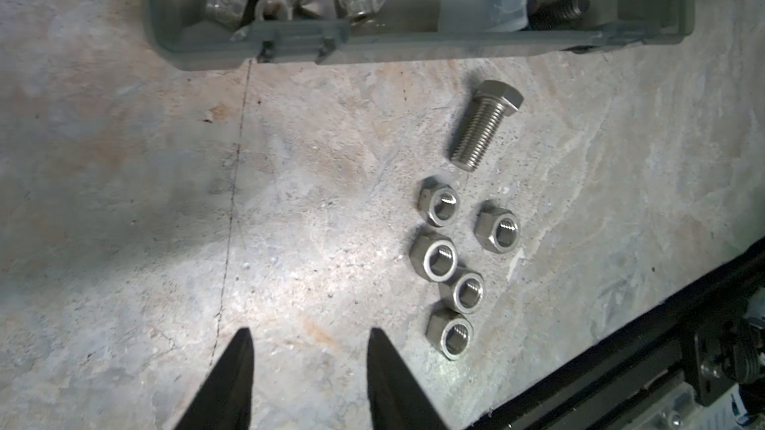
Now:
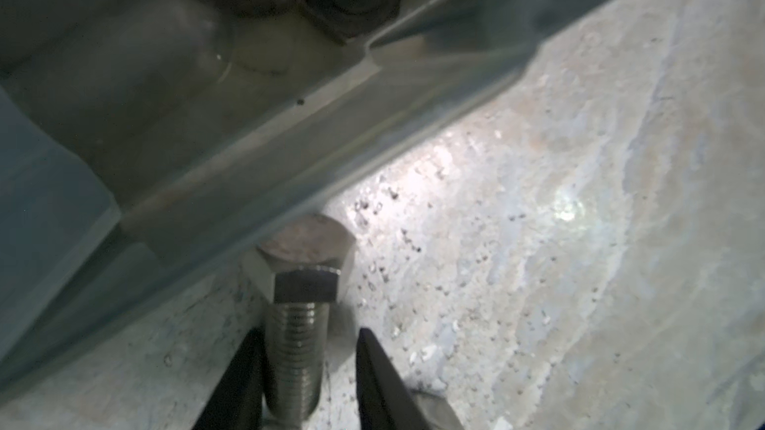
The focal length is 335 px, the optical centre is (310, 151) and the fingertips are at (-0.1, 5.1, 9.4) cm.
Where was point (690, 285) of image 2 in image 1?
[600, 222]
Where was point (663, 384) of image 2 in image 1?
[583, 272]
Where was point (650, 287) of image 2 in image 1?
[587, 213]
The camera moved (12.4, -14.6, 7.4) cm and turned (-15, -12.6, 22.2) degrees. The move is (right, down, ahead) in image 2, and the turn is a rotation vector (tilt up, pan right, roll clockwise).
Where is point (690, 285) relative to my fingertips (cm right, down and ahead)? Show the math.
Match in image 1: (600, 222)
Lens distortion: small
Without the rotation = (600, 222) rotated by (15, 12.6, -22.2) degrees = (761, -24)
Disparity in y = -24 − 285 = -309 px
Pixels from centre = -24 − 151 = -175 px
Depth = (focal length × move down − pixels from centre × move ahead) / disparity = (335 × (-14.6) − (-175) × 7.4) / (-309) = (-4891 − (-1295)) / (-309) = -3596 / (-309) = 11.6 cm
Right of the camera ≈ 13.3 cm
Down from the camera ≈ 4.3 cm
From the fingertips = (right, down, depth) − fingertips = (13.3, 4.3, 11.6) − (-0.1, 5.1, 9.4) = (13.4, -0.8, 2.2) cm
Between the fingers? no
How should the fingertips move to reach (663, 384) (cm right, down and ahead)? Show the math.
Match in image 1: (583, 272)
Lens distortion: small
Without the rotation = (583, 272) rotated by (15, 12.6, -22.2) degrees = (742, 48)
Disparity in y = 48 − 384 = -336 px
Pixels from centre = 48 − 151 = -103 px
Depth = (focal length × move down − pixels from centre × move ahead) / disparity = (335 × (-14.6) − (-103) × 7.4) / (-336) = (-4891 − (-762.2)) / (-336) = -4128.8 / (-336) = 12.3 cm
Right of the camera ≈ 13.1 cm
Down from the camera ≈ 8.0 cm
From the fingertips = (right, down, depth) − fingertips = (13.1, 8.0, 12.3) − (-0.1, 5.1, 9.4) = (13.2, 2.9, 2.9) cm
Between the fingers? no
